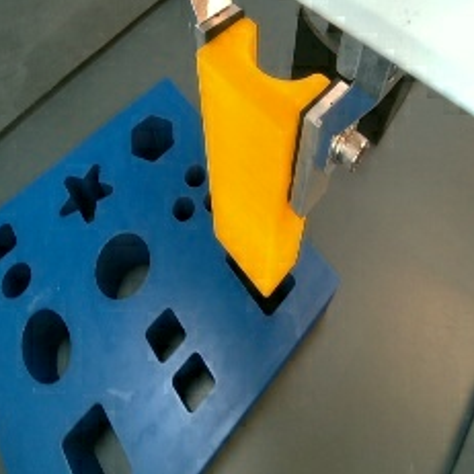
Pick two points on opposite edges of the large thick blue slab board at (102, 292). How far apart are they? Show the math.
True size ≈ 23.0 cm
Opposite edges: (18, 195), (226, 436)
Size in the image = √((226 − 18)² + (436 − 195)²) = 318 px
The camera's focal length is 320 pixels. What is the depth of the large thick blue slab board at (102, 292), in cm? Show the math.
Distance from the camera = focal length × true size / size in the image = 320 × 23.0 / 318 = 23.1 cm
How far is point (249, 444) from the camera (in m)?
0.247
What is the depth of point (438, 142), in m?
0.357
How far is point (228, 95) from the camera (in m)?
0.121
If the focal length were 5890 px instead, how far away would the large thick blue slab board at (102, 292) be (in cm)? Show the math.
Distance from the camera = focal length × true size / size in the image = 5890 × 23.0 / 318 = 426.0 cm
